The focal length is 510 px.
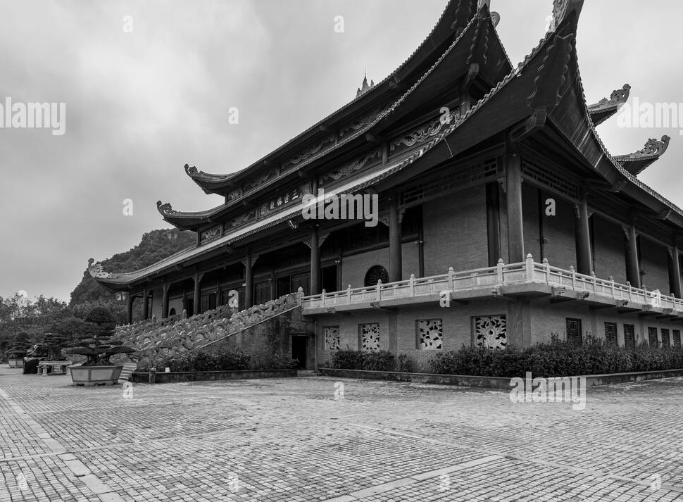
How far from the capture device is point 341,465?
16.1ft

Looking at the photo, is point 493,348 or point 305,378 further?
point 305,378

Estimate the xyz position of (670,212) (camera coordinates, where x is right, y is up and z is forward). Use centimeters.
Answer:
(1497, 174, 2338)

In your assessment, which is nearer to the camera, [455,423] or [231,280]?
[455,423]

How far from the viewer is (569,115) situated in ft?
52.8

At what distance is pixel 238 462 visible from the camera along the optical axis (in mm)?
5024

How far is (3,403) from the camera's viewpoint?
10551 millimetres

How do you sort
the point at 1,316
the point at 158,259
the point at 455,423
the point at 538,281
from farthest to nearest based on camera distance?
the point at 158,259
the point at 1,316
the point at 538,281
the point at 455,423

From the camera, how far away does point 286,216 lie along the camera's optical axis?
23777 mm

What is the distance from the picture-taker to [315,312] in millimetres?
20754

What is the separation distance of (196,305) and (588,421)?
28.3 meters

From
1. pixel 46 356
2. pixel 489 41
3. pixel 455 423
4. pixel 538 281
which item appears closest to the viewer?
pixel 455 423

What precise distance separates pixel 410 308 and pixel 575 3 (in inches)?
399

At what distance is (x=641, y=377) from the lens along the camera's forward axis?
685 inches

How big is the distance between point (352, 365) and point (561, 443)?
13241 mm

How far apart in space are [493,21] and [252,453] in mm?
19260

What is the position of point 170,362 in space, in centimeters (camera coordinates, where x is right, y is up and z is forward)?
(-549, -357, 1646)

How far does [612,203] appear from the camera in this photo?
72.6 ft

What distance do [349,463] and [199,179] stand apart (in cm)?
3563

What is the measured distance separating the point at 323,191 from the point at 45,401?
18.1 m

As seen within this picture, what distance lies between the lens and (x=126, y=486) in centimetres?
417

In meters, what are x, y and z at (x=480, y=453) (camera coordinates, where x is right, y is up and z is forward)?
(1.48, -2.16, 5.51)

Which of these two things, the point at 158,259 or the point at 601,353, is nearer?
the point at 601,353
